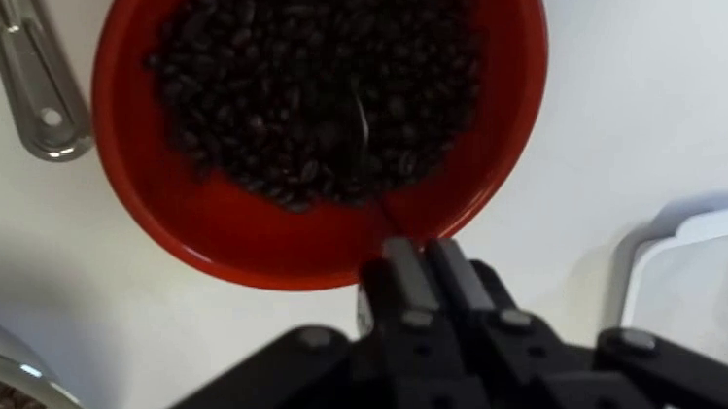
Is the dark beans at (269, 51) out past 650 mm from the camera?
No
The point at (82, 30) is how far from the camera (millimetres)? Leave out the unit.
263
Is the separation between the point at (116, 38) and the camera under 530 mm?
Yes
